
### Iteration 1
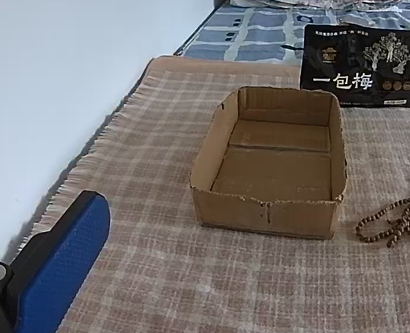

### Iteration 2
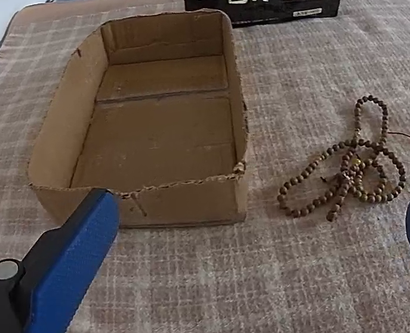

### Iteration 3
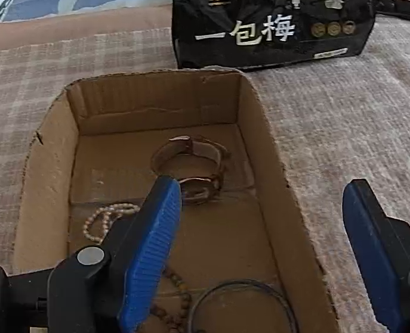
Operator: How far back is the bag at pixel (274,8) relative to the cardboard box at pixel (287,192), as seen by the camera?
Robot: 124 mm
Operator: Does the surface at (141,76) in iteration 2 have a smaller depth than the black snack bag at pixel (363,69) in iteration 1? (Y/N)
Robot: Y
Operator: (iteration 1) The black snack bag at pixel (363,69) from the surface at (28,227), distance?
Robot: 602 mm
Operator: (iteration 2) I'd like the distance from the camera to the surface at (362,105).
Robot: 362 mm
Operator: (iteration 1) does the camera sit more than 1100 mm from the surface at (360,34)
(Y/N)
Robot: N
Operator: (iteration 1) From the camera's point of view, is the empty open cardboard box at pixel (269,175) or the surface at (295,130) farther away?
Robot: the surface at (295,130)
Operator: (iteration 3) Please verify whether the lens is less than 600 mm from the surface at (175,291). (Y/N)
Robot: Y
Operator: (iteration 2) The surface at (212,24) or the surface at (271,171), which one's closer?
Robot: the surface at (271,171)
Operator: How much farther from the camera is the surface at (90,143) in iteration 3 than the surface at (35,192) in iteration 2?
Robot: 74 mm
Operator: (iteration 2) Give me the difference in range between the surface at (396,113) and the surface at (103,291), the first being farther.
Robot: 80 mm
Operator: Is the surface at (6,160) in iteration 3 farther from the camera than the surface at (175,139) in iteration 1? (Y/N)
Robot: N
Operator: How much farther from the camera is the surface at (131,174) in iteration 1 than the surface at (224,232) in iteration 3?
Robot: 249 mm
